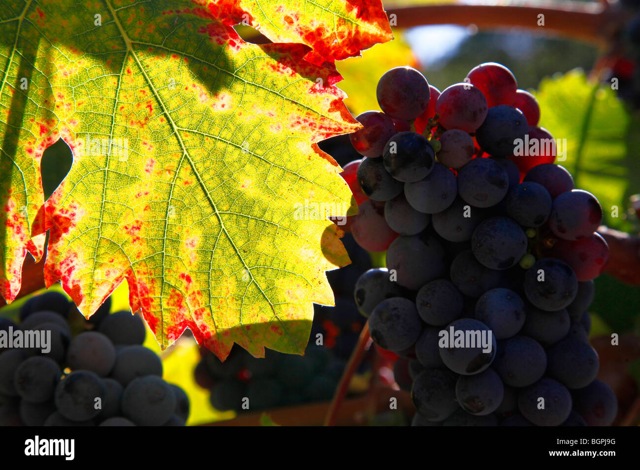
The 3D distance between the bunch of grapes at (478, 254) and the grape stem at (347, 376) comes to 69 millimeters.
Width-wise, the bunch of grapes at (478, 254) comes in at 73 millimeters.
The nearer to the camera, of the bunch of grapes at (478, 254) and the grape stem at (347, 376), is the bunch of grapes.
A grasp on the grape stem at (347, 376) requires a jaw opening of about 3 millimeters.
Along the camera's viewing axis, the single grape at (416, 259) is 242 millimeters out.
